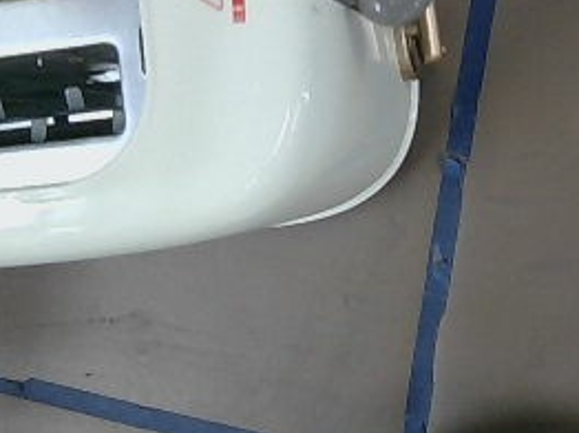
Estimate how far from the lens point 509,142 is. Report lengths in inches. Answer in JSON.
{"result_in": 15.9}

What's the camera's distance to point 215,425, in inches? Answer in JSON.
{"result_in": 17.5}

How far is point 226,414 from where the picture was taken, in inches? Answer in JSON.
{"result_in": 17.5}

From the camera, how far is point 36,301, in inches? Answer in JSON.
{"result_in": 18.3}

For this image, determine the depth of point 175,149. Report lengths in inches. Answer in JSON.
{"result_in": 10.7}

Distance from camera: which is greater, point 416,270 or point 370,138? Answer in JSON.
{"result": "point 416,270"}

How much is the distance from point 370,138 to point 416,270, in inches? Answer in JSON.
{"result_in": 4.2}

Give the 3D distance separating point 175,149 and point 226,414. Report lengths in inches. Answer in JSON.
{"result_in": 7.9}

